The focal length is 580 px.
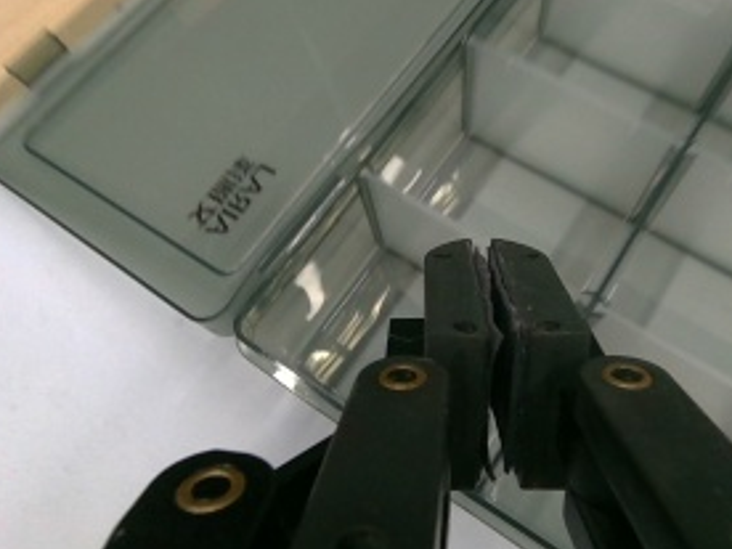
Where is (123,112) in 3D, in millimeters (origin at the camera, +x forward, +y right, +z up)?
(209, -81, 55)

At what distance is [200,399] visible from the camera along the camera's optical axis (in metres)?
0.171

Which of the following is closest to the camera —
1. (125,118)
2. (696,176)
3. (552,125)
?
(696,176)

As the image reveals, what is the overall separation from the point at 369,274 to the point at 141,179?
0.080 metres

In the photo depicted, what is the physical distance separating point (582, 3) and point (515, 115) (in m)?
0.046

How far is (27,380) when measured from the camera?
182 mm

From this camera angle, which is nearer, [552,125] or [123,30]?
[552,125]

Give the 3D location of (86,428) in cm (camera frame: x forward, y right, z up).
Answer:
(17.3, -7.8, -4.4)

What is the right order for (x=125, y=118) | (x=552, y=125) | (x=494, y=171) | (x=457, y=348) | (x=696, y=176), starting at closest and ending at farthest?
(x=457, y=348) < (x=696, y=176) < (x=552, y=125) < (x=494, y=171) < (x=125, y=118)

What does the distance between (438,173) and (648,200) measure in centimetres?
6.5

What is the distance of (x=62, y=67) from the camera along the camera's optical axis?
22.3cm

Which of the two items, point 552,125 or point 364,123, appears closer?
point 552,125

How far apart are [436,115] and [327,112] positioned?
1.40 inches

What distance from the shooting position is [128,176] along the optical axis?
19.6 centimetres

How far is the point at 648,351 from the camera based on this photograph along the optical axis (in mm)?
114

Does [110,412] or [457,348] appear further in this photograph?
[110,412]

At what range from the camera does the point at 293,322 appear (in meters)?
0.173

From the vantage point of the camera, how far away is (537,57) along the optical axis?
7.68 inches

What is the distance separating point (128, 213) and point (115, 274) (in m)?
0.020

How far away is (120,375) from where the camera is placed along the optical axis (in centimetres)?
17.8

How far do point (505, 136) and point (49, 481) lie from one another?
16.4 centimetres

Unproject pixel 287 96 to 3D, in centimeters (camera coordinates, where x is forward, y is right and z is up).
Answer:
(20.0, -2.5, 5.9)

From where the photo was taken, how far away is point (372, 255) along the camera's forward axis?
0.177m
